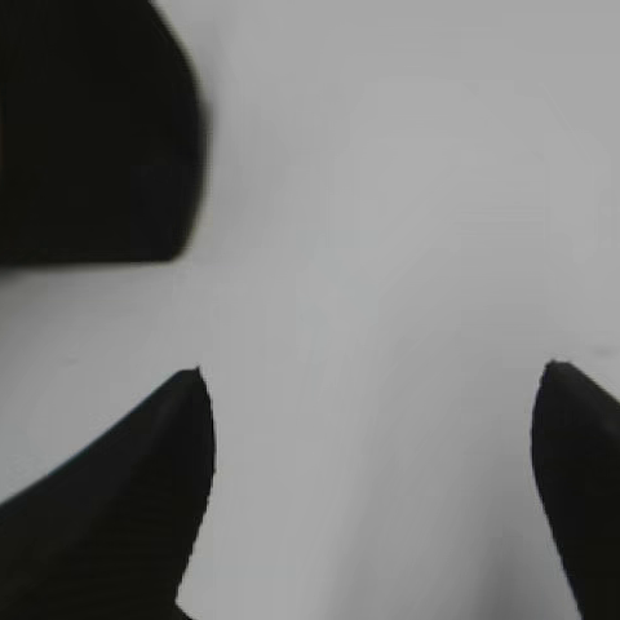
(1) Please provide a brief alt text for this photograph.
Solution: Gripper fingers and a dark object against a plain surface
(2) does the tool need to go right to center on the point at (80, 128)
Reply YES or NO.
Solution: NO
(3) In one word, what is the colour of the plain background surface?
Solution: Grey
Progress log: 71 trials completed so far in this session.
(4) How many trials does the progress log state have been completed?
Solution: The log states that 71 trials have been completed.
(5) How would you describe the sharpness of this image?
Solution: Soft and blurry, with little detail
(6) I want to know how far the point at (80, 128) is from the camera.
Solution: Its depth is about 34.6 centimetres.
